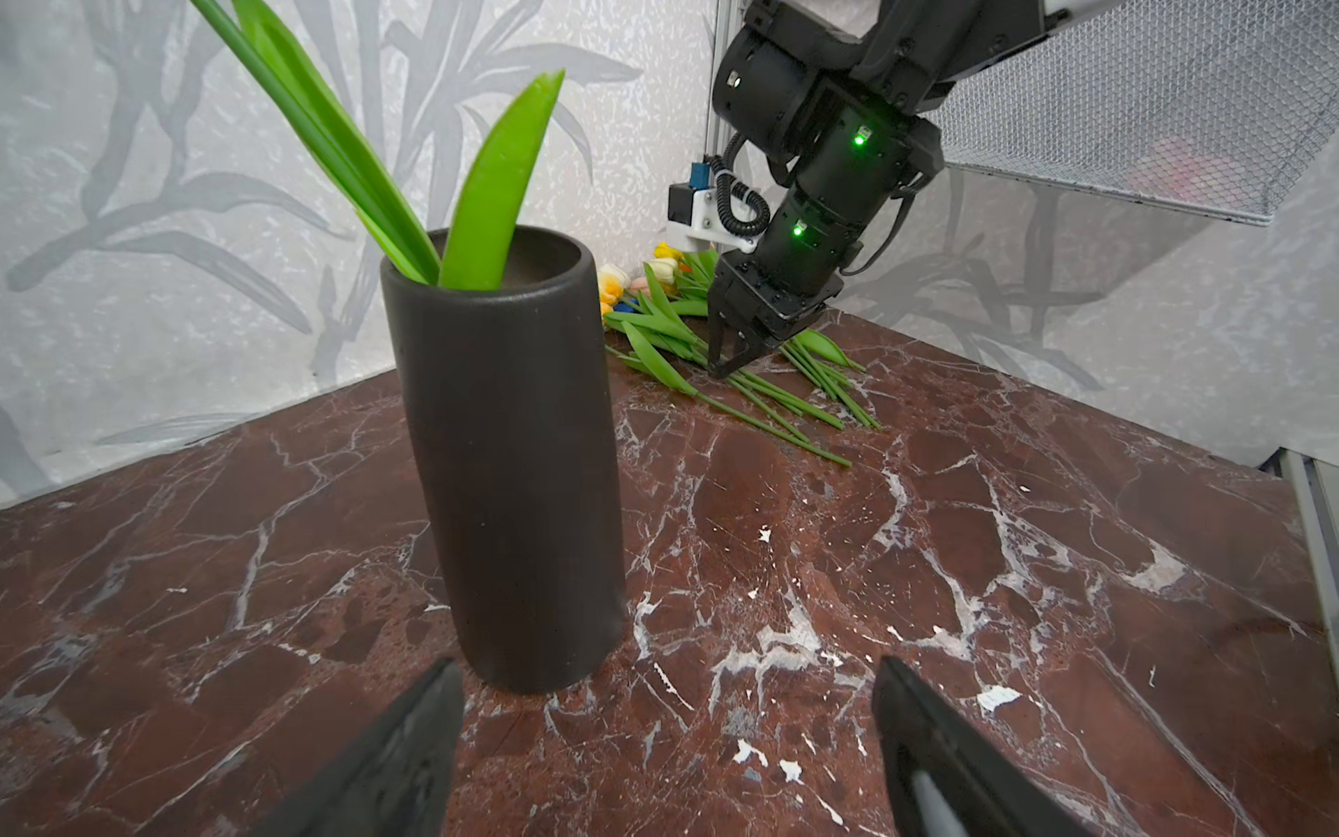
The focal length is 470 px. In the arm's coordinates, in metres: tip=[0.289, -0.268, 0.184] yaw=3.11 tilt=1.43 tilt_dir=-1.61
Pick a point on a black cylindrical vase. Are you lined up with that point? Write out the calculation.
Black cylindrical vase: at (507, 471)
Where the gripper would land, going straight down: below the picture
Gap right in the picture ≈ -0.057 m
Gap up in the picture ≈ 0.085 m
Picture right, in the arm's axes = (cos(yaw), sin(yaw)) = (cos(3.11), sin(3.11)) = (-1.000, 0.032)
Picture up, in the arm's axes = (-sin(yaw), cos(yaw)) = (-0.032, -1.000)
Move = gap right × picture right + gap up × picture up = -0.057 × (-1.000, 0.032) + 0.085 × (-0.032, -1.000) = (0.054, -0.087) m
Goal = tip + move = (0.289, -0.268) + (0.054, -0.087) = (0.343, -0.355) m
Length of the move = √(0.054² + (-0.087)²) = 0.102 m
Lined up (within 0.02 m)? 0.102 ≥ 0.02, so no
